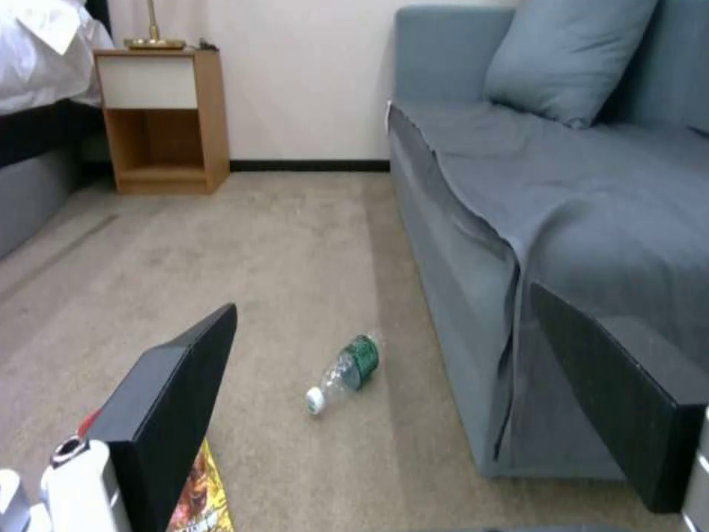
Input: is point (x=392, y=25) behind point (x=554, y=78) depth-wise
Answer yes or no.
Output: Yes
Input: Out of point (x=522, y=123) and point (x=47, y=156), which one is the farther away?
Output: point (x=47, y=156)
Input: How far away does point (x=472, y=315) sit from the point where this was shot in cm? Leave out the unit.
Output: 51.5
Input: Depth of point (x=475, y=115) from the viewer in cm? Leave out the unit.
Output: 112.9
